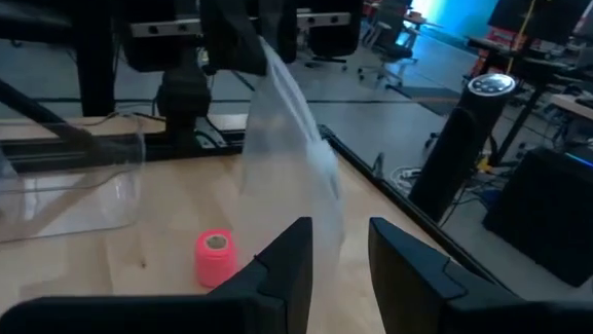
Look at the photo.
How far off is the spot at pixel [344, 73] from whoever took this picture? 15.2 feet
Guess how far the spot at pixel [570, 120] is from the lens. 7.2 feet
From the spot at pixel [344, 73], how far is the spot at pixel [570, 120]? 9.4 feet
